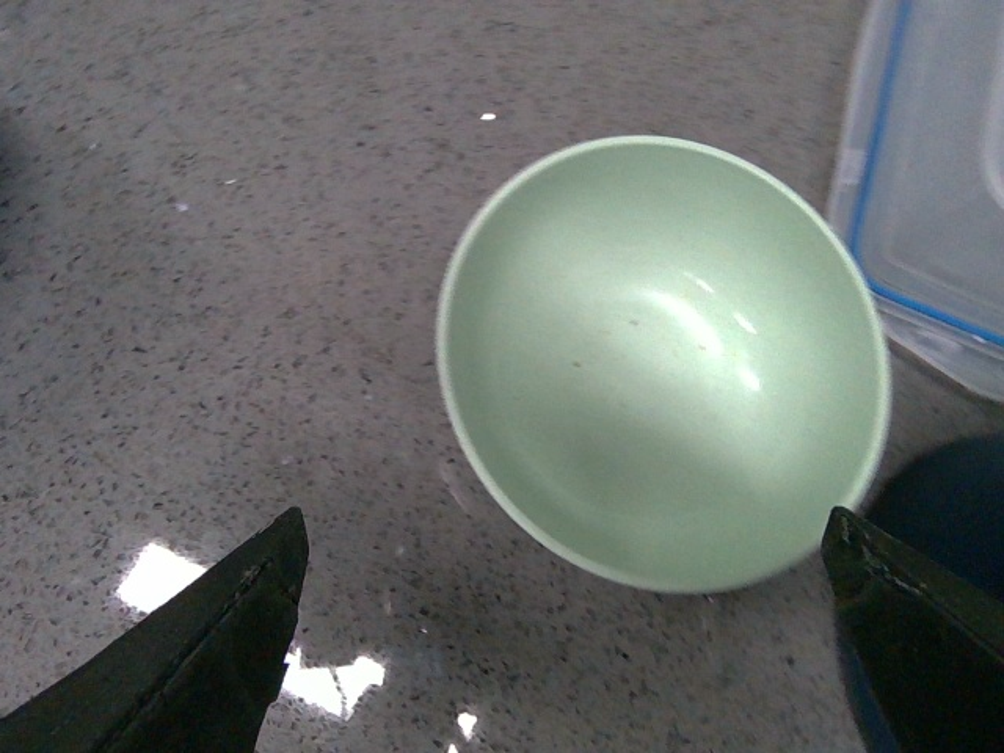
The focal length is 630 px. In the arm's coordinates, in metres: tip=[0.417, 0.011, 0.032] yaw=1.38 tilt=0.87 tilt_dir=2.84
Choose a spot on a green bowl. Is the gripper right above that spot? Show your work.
Green bowl: pixel (664, 360)
Spot straight below the gripper: (479, 564)
Gap right in the picture ~ 0.063 m
Gap up in the picture ~ 0.070 m
Picture right, in the arm's axes = (cos(yaw), sin(yaw)) = (cos(1.38), sin(1.38)) = (0.190, 0.982)
Picture up, in the arm's axes = (-sin(yaw), cos(yaw)) = (-0.982, 0.190)
Move = gap right * picture right + gap up * picture up = 0.063 * (0.190, 0.982) + 0.070 * (-0.982, 0.190) = (-0.057, 0.075) m
Goal = tip + move = (0.417, 0.011) + (-0.057, 0.075) = (0.360, 0.086) m
Length of the move = sqrt((-0.057)**2 + 0.075**2) = 0.094 m
Lined up (within 0.02 m)? 0.094 >= 0.02, so no
